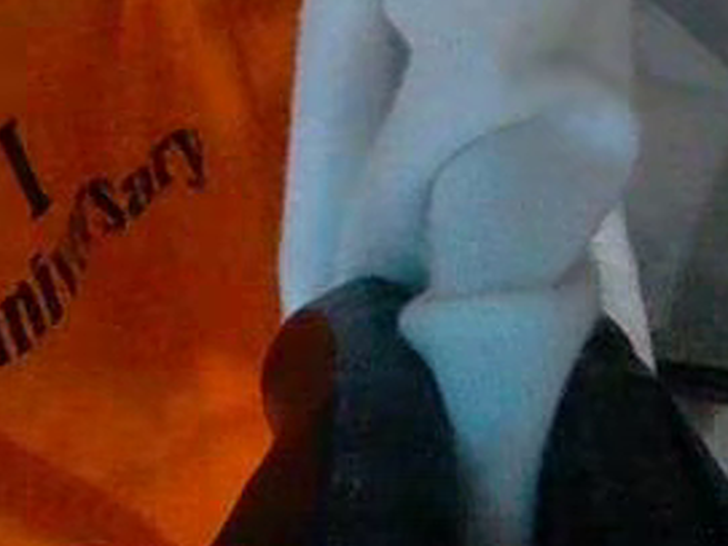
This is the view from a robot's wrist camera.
Please tell me whether pixel (705, 114) or pixel (417, 1) is farther from the camera.
A) pixel (705, 114) B) pixel (417, 1)
A
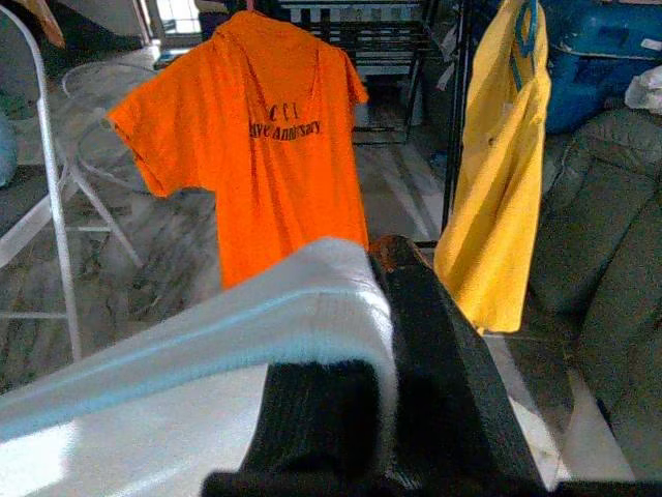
Please tell me whether pixel (297, 79) or pixel (17, 340) is farther from the camera.
A) pixel (297, 79) B) pixel (17, 340)
B
